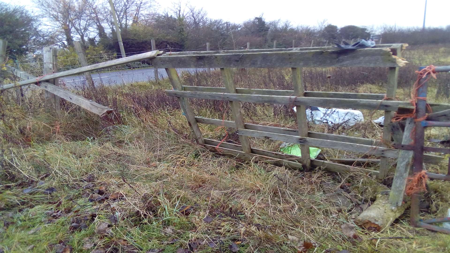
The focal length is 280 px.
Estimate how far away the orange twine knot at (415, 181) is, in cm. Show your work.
Endpoints: (425, 170), (405, 194)
Physical size ≈ 28.9 cm
Size in pixels = √((425 - 405)² + (194 - 170)²) = 31 px
Distance = focal length · physical size / size in pixels = 280 · 28.9 / 31 = 261.0 cm
